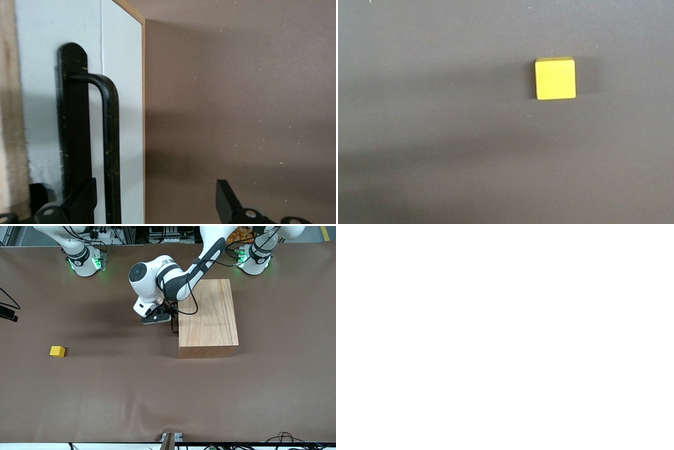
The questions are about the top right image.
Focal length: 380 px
Camera-to-block at column 555, row 78 range? Answer: around 0.507 metres
Could you tell me the width of the block at column 555, row 78? Answer: around 0.054 metres
